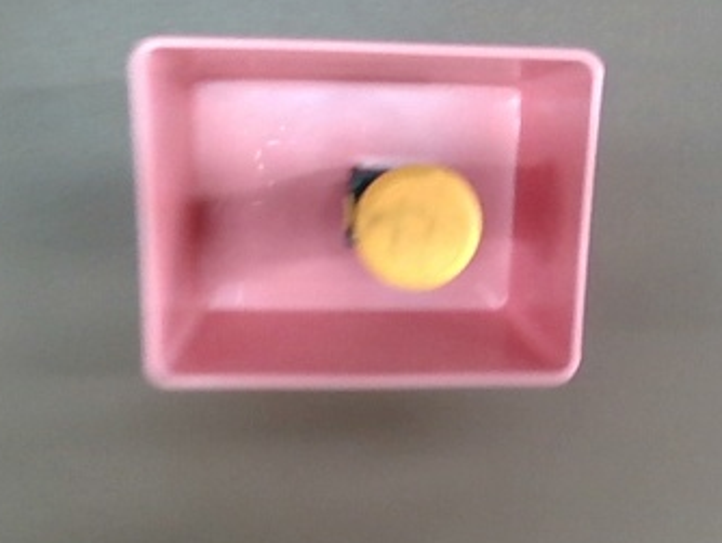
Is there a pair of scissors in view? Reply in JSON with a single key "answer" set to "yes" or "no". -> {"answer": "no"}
Estimate the true distance between the bin near x=340, y=351 and pixel x=485, y=396. A rough figure will do. Reply in plain English. -> The estimated distance from pixel x=485, y=396 to the bin near x=340, y=351 is 87 mm.
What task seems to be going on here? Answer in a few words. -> Possibly picking from or placing into a bin.
what depth is pixel x=353, y=316 at
A rough figure will do. Reply in plain English. -> Pixel x=353, y=316 appears at a camera distance of 341 mm.
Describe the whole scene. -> A pink rectangular bin sits on a plain grey surface, seen from above. Inside it, right of centre, is an object with a round yellow top and a dark part showing at its left edge. The picture is slightly blurry.
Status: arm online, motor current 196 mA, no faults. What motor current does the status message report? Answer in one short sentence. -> The motor current is 196 mA.
